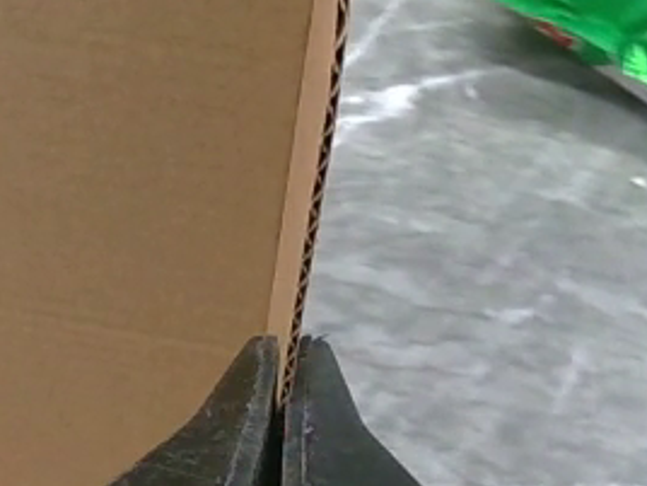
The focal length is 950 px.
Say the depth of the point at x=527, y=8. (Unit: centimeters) About 35 cm
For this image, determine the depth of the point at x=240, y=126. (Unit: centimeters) About 16 cm
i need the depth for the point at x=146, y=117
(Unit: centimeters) About 16 cm
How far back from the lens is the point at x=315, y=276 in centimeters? About 34 cm
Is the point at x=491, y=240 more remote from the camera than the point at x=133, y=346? Yes
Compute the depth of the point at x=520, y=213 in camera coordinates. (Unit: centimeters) About 36 cm
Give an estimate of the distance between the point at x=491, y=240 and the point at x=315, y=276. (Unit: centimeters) About 7 cm
